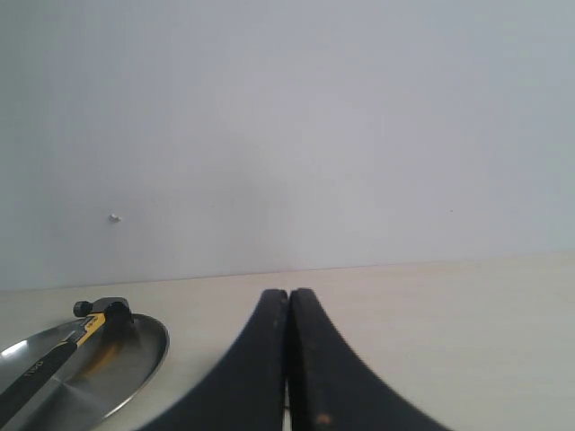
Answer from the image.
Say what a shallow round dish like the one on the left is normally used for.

Holding food or small items

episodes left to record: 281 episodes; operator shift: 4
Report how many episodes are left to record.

There are 281 episodes left to record.

how far apart the plate near column 136, row 359 and the surface at column 52, row 186

About 34.9 centimetres.

Is it the surface at column 292, row 245 or the plate near column 136, row 359 that's closer to the camera?

The plate near column 136, row 359.

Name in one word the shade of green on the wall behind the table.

White

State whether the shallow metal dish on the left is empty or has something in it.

Has something in it

Now find how far the surface at column 154, row 259 is from the surface at column 292, row 245.

About 24.1 centimetres.

